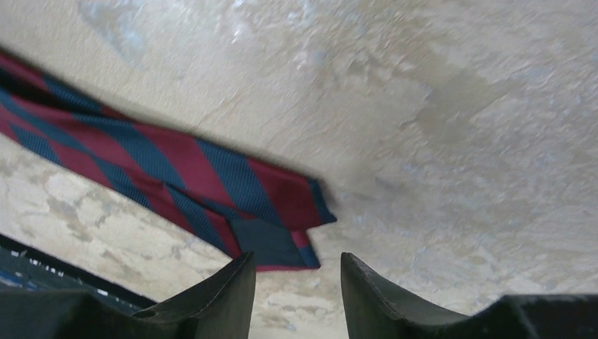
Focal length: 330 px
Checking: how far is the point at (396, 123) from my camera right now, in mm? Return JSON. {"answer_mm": 133}
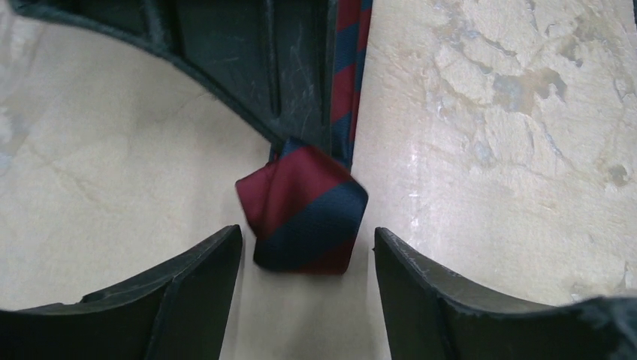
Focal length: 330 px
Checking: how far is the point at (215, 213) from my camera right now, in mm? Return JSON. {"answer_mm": 164}
